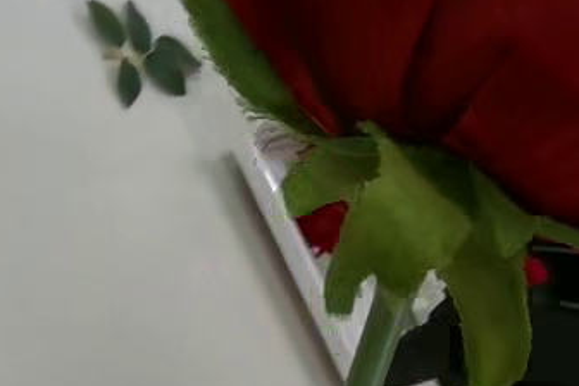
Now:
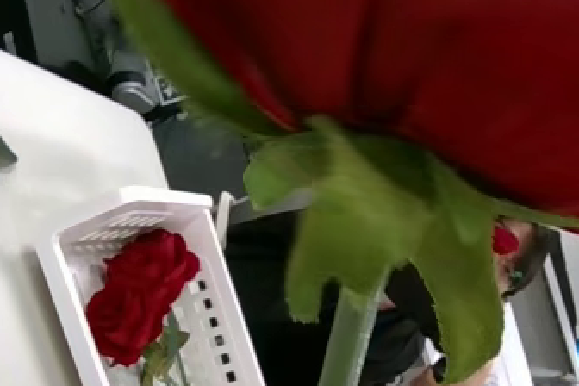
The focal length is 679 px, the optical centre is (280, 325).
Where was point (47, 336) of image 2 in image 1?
[254, 234]
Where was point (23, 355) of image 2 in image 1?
[236, 254]
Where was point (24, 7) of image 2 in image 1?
out of view
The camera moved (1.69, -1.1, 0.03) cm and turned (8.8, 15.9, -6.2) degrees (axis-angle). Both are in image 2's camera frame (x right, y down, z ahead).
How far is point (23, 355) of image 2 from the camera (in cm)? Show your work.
Same point in image 1: (236, 254)
Lens distortion: small
Corrected for the turn = (236, 254) rotated by (-8.8, -15.9, 6.2) degrees = (42, 343)
Parallax in x = 42 - 23 = 19 px
Pixels from centre = 42 - 280 = -238 px
Depth = (focal length * move right - pixels from centre * move ahead) / parallax = (679 * 1.69 - (-238) * 0.03) / 19 = (1147.51 - (-7.14)) / 19 = 1154.65 / 19 = 60.8 cm
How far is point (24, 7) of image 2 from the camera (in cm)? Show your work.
Same point in image 1: out of view, so can't triangulate
Estimated depth: about 207.2 cm
